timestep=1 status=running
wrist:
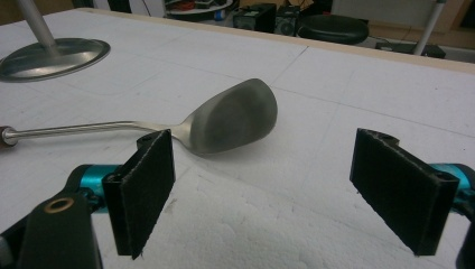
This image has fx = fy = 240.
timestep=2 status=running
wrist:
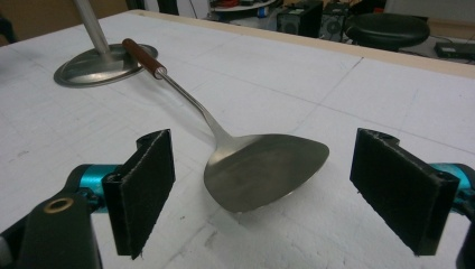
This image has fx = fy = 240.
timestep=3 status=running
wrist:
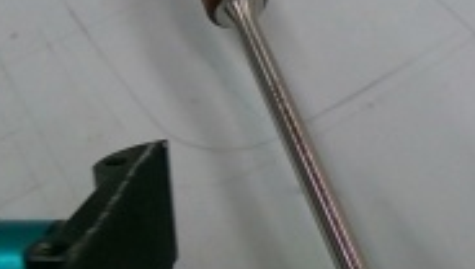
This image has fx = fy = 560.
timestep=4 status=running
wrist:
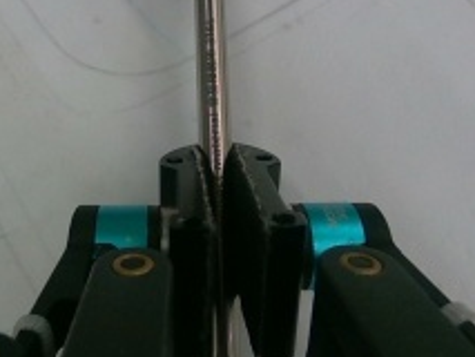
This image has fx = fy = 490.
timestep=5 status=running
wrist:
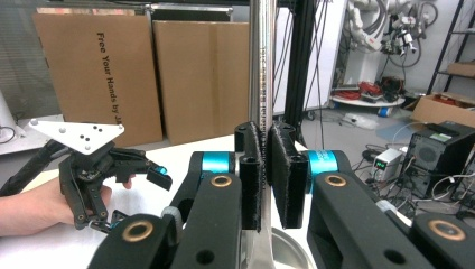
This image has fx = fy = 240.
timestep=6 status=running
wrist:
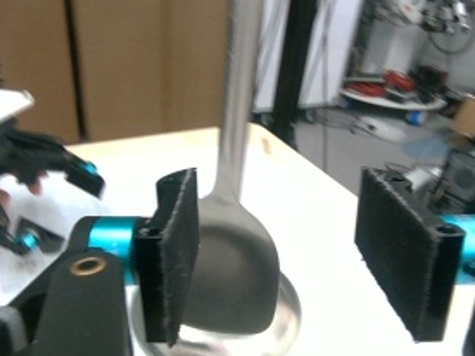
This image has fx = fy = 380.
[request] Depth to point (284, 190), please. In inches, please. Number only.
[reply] 19.9
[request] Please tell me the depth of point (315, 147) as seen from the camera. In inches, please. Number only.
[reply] 89.1
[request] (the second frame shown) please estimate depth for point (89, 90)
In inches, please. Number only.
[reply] 12.0
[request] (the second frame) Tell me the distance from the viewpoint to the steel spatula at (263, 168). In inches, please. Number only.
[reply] 6.8
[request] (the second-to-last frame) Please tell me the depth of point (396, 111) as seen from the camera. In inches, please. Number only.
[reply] 108.6
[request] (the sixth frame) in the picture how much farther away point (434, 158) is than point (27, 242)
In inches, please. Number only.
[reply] 79.6
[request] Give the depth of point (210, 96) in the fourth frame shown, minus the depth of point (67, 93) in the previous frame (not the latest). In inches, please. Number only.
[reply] -58.0
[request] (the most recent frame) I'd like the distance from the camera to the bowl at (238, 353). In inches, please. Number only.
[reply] 11.1
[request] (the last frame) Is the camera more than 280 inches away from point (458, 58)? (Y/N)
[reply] N
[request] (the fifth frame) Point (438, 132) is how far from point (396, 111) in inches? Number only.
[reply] 61.9
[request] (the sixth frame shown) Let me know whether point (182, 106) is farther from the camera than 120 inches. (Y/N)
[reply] N
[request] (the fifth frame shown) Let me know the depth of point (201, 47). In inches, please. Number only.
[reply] 67.4
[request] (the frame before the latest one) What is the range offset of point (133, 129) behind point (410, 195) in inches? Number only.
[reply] 16.3
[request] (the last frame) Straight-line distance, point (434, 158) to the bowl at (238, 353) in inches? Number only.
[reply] 94.1
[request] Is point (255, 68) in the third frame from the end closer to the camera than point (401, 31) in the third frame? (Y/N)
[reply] Y
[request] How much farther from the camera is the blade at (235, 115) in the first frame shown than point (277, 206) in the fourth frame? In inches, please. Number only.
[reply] 3.8
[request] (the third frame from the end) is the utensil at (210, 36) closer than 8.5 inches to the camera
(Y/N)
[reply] Y
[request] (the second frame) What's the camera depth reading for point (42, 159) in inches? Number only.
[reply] 8.4
